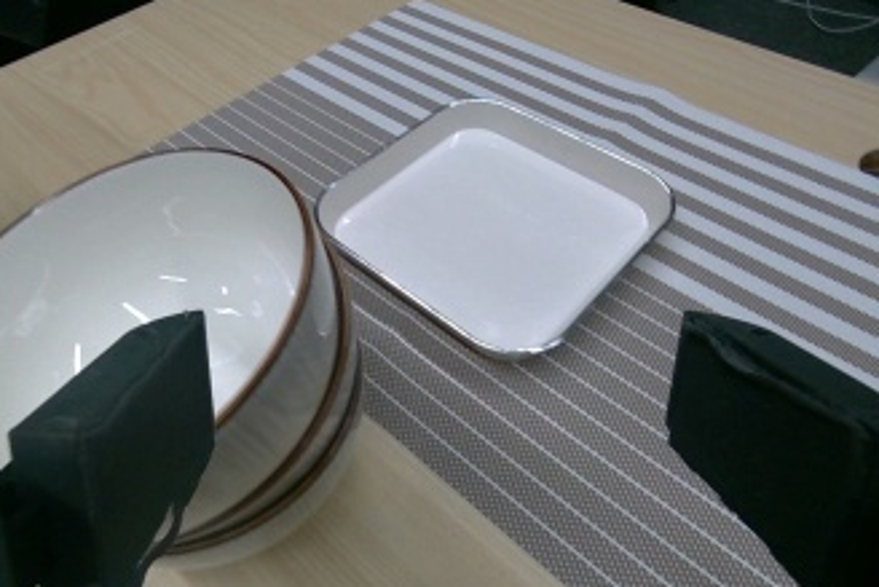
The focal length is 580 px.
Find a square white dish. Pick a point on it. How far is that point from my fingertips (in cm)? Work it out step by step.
Where the fingertips would meet: pixel (436, 333), depth ≈ 11.2 cm
Square white dish: pixel (497, 215), depth ≈ 32.4 cm
Ahead = object depth - fingertip depth = 32.4 - 11.2 = 21.2 cm
Right of the fingertips ≈ 5.0 cm
Down from the fingertips ≈ -5.3 cm
Total distance = √(ahead² + right² + down²) = √(21.2² + 5.0² + (-5.3)²) = 22.4 cm
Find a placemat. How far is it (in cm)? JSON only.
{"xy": [802, 250], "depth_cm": 30.1}
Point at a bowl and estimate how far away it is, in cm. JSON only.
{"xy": [180, 234], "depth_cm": 19.5}
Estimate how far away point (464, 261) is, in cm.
30.5
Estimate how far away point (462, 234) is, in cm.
31.7
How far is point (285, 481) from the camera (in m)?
0.16
